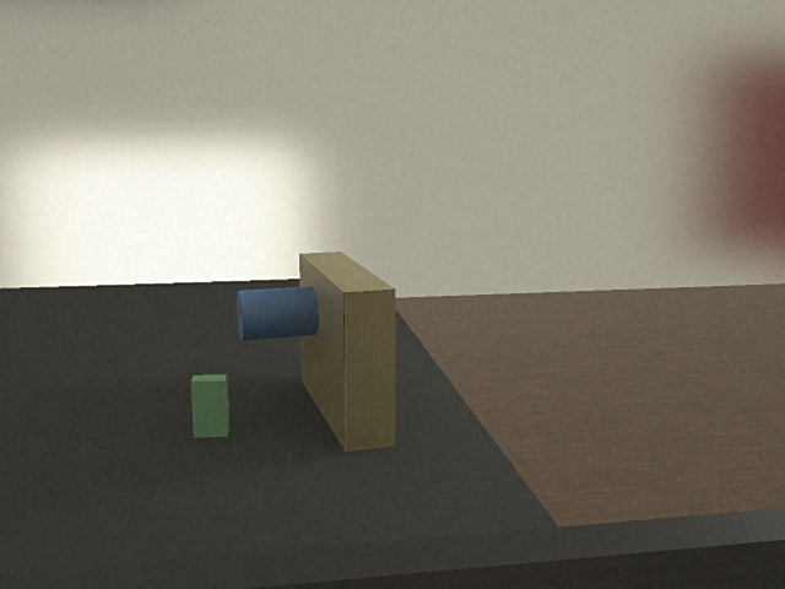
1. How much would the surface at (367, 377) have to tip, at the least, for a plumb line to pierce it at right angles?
~90°
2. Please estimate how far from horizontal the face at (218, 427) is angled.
~90°
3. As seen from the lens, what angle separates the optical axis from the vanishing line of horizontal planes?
~12°
